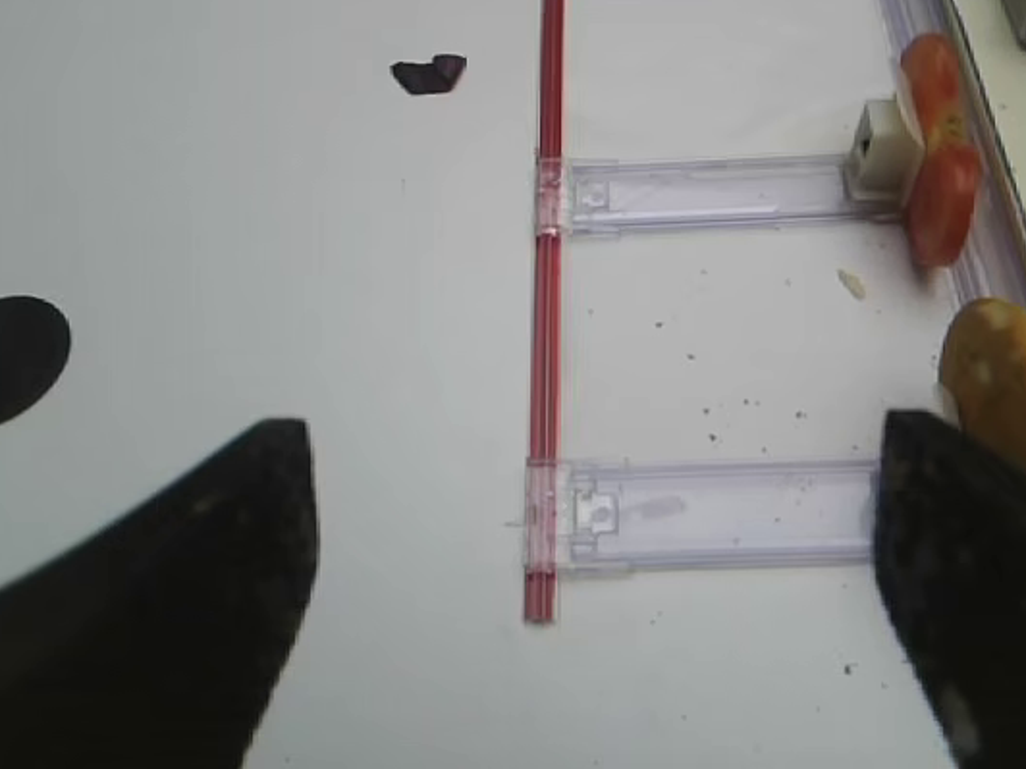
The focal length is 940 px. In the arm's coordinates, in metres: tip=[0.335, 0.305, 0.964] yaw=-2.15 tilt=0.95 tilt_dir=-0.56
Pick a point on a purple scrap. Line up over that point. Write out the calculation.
Purple scrap: at (429, 72)
Spot straight below the gripper: (608, 718)
Gap right in the image ≈ -0.081 m
Gap up in the image ≈ 0.285 m
Image right, in the arm's axes = (cos(yaw), sin(yaw)) = (cos(-2.15), sin(-2.15)) = (-0.547, -0.837)
Image up, in the arm's axes = (-sin(yaw), cos(yaw)) = (0.837, -0.547)
Move = gap right * image right + gap up * image up = -0.081 * (-0.547, -0.837) + 0.285 * (0.837, -0.547) = (0.283, -0.088) m
New position = tip + move = (0.335, 0.305) + (0.283, -0.088) = (0.618, 0.217) m
Distance to move = sqrt(0.283^2 + (-0.088)^2) = 0.296 m
Lined up already (within 0.02 m)? 0.296 >= 0.02, so no
